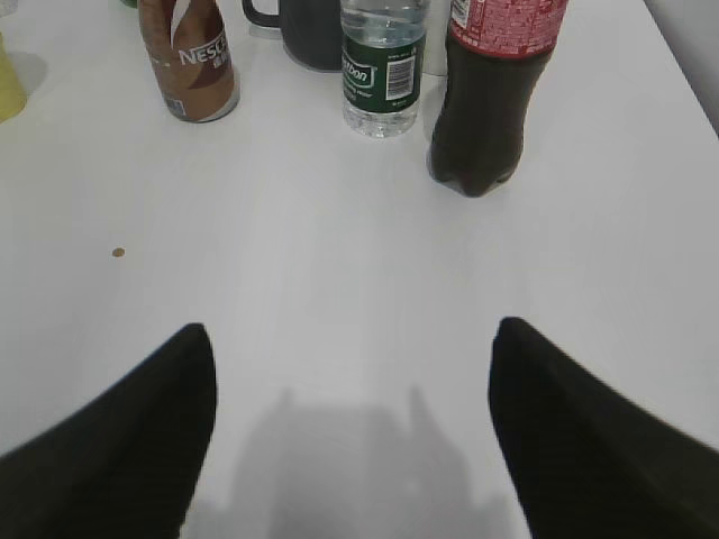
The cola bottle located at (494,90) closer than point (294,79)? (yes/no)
yes
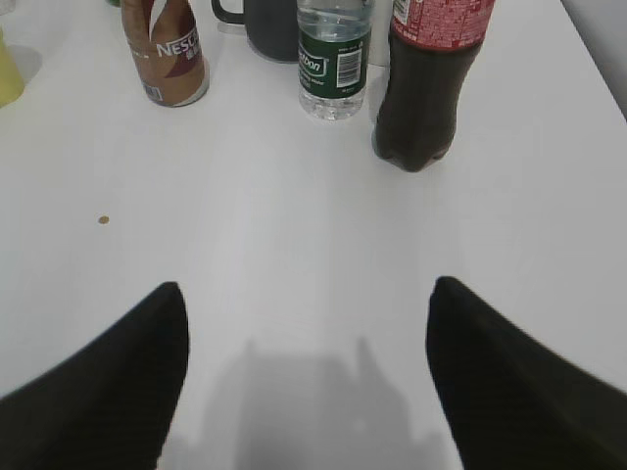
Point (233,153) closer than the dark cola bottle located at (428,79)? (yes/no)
no
